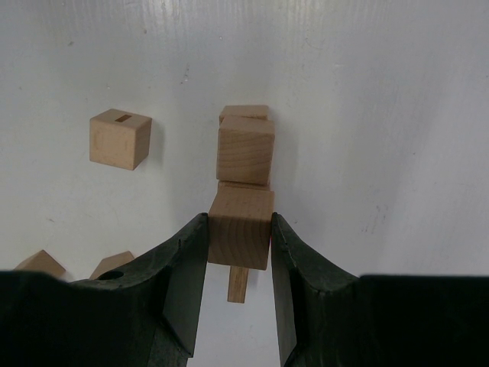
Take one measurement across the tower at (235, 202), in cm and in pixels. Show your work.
Actual size ≈ 3.0 cm
Opposite edges: (214, 200), (273, 206)
Size in the image = √((273 - 214)² + (206 - 200)²) = 59 px
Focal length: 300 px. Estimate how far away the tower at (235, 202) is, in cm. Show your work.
Depth = focal length · actual size / size in the image = 300 · 3.0 / 59 = 15.3 cm
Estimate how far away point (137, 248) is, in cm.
26.7
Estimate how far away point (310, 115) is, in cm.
20.9
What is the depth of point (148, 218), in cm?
25.2
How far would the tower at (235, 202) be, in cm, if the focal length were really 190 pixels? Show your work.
Depth = focal length · actual size / size in the image = 190 · 3.0 / 59 = 9.7 cm
